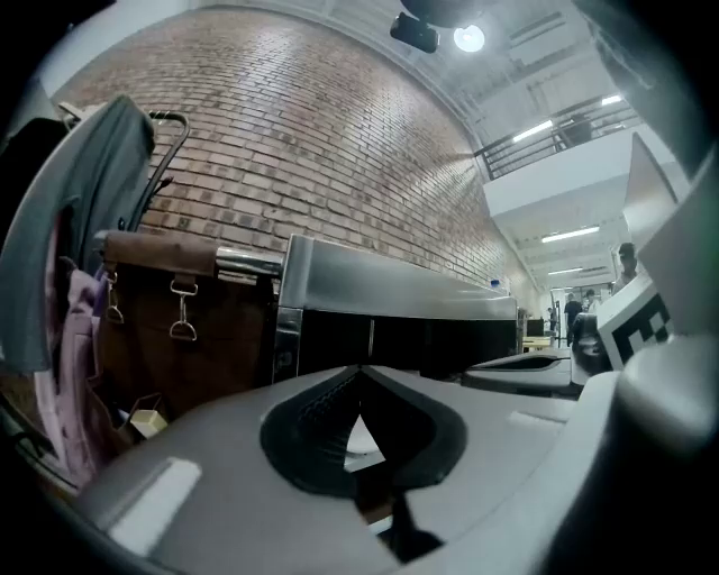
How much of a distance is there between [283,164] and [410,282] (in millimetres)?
752

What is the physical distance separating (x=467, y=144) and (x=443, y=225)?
2793mm

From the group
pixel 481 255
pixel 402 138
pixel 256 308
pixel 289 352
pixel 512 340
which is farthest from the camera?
pixel 481 255

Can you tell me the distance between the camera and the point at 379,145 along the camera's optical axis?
93.8 cm

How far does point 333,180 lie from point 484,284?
1762 millimetres

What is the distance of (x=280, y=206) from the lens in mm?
593

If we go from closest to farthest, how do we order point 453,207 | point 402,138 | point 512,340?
1. point 512,340
2. point 402,138
3. point 453,207

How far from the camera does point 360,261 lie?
0.667 feet

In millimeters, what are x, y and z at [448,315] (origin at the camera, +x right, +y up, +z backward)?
(156, -52, -274)

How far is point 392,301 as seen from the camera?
0.721ft

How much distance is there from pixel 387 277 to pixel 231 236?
575 millimetres

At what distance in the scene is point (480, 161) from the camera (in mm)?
2377

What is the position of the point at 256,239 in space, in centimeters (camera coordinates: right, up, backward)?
(-36.6, 16.3, -54.0)

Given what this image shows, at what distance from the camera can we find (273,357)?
149 mm

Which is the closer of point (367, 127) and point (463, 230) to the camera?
point (367, 127)

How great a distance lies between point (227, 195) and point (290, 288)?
2.042 feet

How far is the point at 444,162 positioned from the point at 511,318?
5.868ft

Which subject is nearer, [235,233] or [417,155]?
[235,233]

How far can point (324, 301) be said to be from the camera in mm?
178

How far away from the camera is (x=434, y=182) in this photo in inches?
48.88

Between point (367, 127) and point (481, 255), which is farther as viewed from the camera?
point (481, 255)

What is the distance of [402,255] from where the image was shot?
0.911 meters

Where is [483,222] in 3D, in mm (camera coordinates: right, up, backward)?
(1599, 806, -1826)
